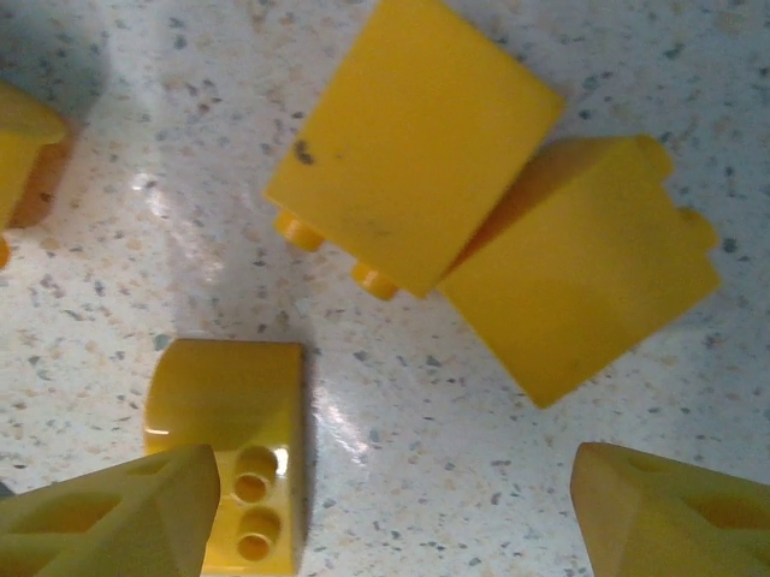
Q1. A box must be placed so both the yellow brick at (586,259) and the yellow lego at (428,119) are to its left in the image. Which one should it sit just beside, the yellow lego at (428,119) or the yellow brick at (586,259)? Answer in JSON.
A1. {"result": "the yellow brick"}

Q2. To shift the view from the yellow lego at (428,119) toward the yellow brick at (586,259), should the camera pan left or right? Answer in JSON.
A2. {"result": "right"}

